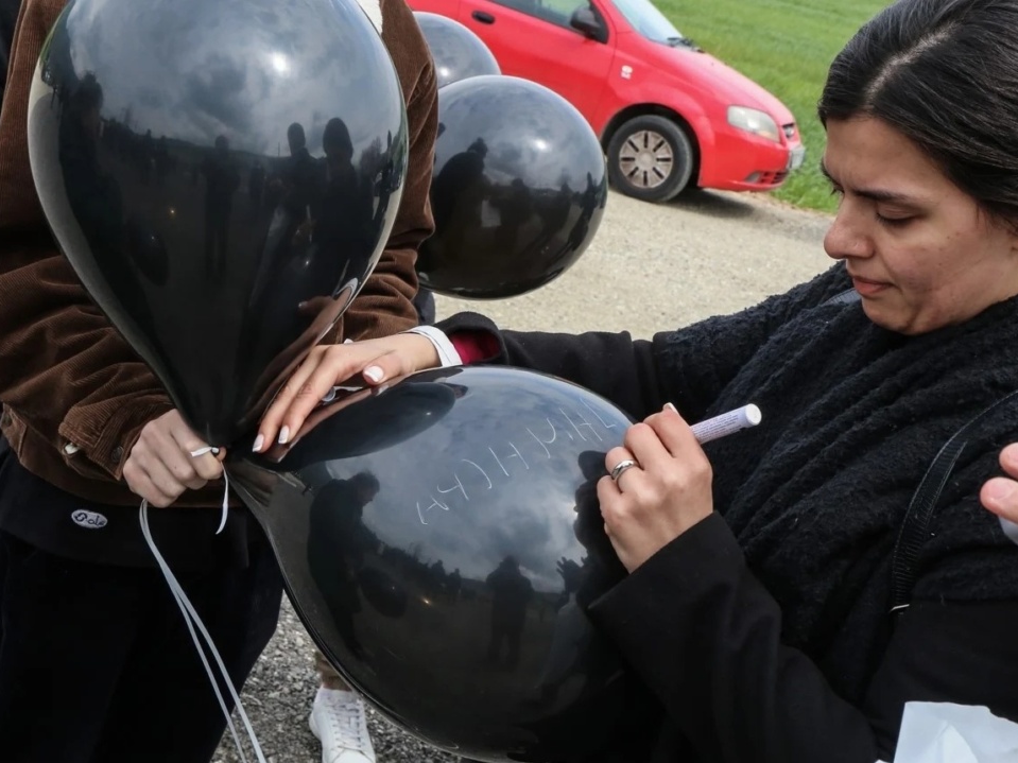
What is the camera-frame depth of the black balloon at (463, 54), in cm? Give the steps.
Edges: (417, 11), (443, 87)
Actual span across the line of sight: about 19.9 cm
Span in the image = sqrt((443 - 417)^2 + (87 - 11)^2) = 80 px
Focal length: about 1290 px
Depth = focal length * actual span / span in the image = 1290 * 19.9 / 80 = 320.9 cm
